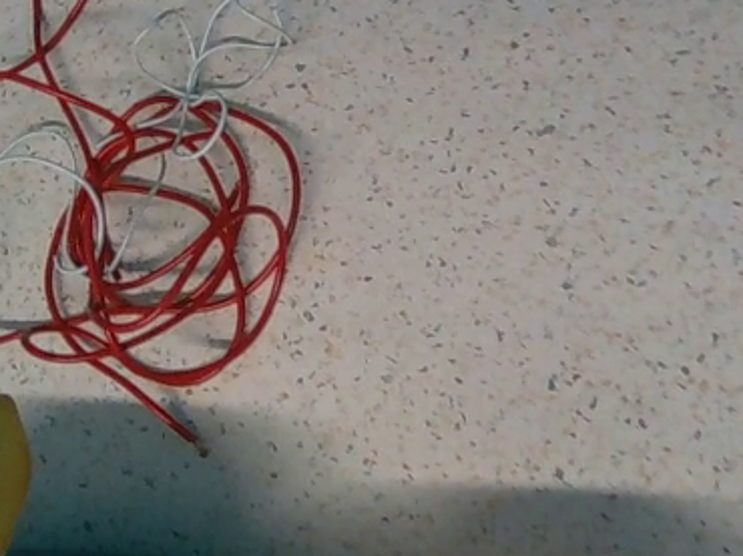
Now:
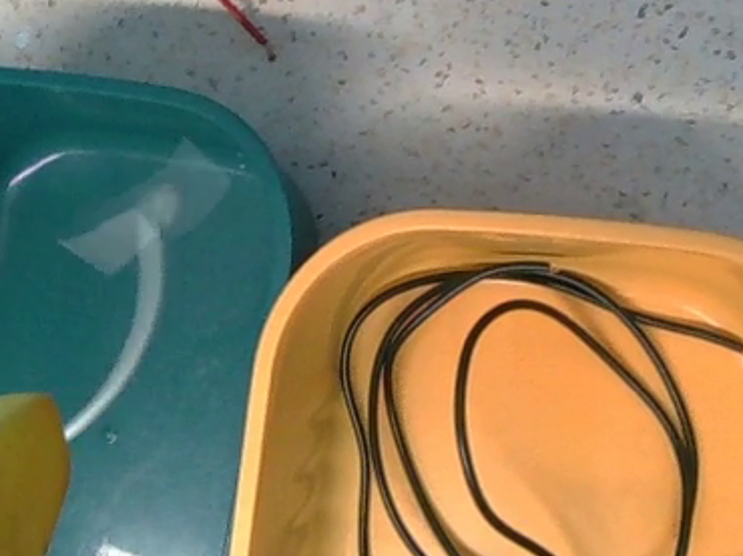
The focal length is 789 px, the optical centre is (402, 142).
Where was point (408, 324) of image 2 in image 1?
out of view
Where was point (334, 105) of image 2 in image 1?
[269, 500]
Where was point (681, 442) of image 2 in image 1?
out of view
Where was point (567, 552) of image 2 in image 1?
out of view
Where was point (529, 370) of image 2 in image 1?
out of view
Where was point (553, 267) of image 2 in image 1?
out of view
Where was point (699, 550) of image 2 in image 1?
out of view
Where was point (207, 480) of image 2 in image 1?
out of view
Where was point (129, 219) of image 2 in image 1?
out of view
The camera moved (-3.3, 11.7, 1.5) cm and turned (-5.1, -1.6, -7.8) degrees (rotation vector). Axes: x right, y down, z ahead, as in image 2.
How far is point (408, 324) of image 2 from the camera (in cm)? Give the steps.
Match in image 1: out of view, so can't triangulate
Depth ≈ 26.3 cm
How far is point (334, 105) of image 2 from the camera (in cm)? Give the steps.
Match in image 1: (269, 500)
Lens distortion: small
With the camera's turn undone = (269, 500) rotated by (5.1, 1.6, 7.8) degrees = (255, 398)
Parallax in y = 398 − 105 = 293 px
Pixels from centre = 398 − 142 = 256 px
Depth = (focal length × move down − pixels from centre × move ahead) ÷ parallax = (789 × 11.7 − 256 × 1.5) ÷ 293 = (9231.3 − 384) ÷ 293 = 8847.3 ÷ 293 = 30.2 cm
